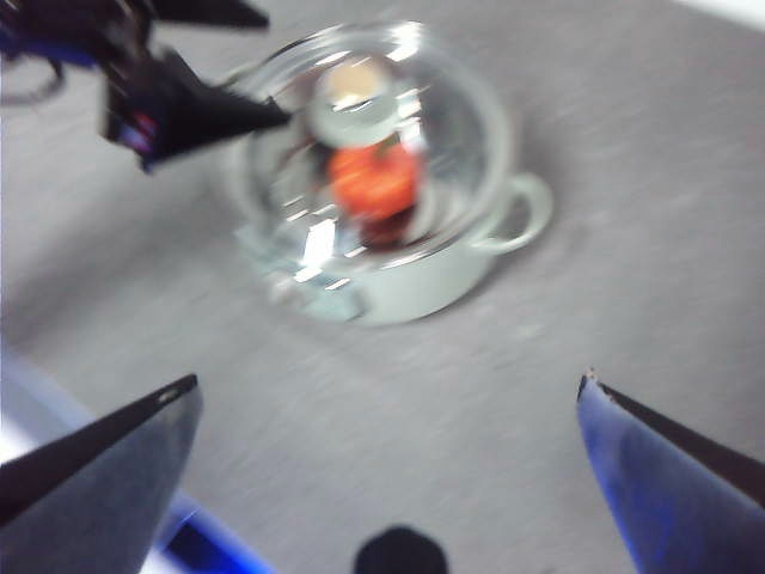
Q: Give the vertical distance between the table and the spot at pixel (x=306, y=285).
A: Around 0.105 metres
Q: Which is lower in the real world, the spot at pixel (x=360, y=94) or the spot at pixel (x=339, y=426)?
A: The spot at pixel (x=339, y=426)
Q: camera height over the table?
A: Around 0.481 metres
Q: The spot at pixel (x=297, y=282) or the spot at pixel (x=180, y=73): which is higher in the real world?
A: The spot at pixel (x=180, y=73)
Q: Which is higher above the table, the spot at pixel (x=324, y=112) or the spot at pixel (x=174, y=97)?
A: The spot at pixel (x=174, y=97)
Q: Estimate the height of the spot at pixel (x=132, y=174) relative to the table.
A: Around 0.000 metres
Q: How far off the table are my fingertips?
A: Around 0.349 metres
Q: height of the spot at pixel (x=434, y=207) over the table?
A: Around 0.026 metres
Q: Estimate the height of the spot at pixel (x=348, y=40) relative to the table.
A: Around 0.134 metres
